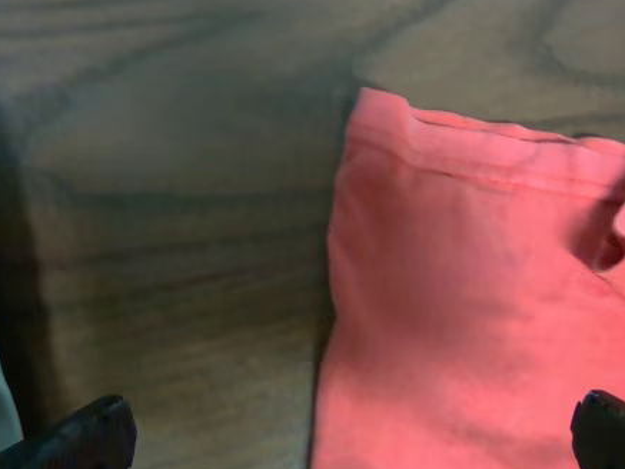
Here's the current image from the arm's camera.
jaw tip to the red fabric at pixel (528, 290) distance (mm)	100
